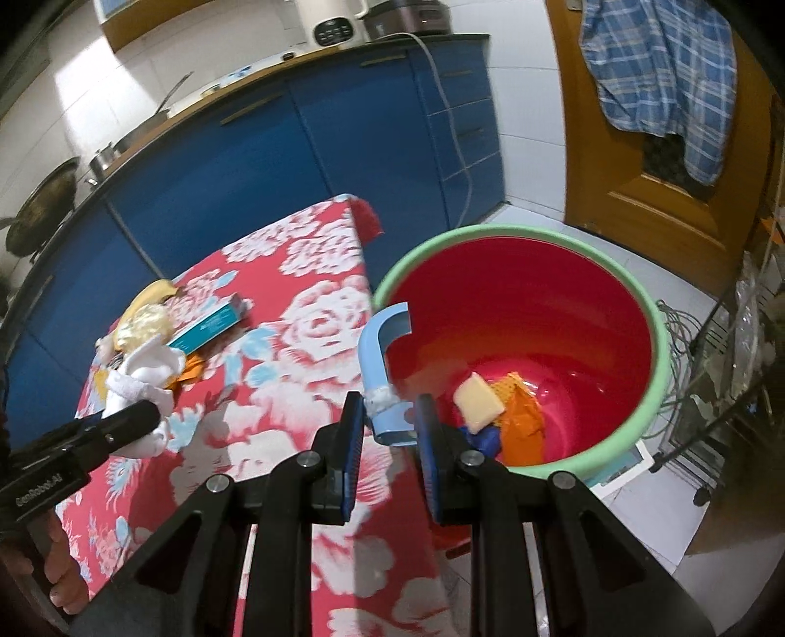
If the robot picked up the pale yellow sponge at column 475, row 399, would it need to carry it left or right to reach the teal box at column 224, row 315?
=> Left.
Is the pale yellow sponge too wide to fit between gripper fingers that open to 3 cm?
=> Yep.
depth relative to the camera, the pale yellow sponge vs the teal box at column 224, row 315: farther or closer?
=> Farther.
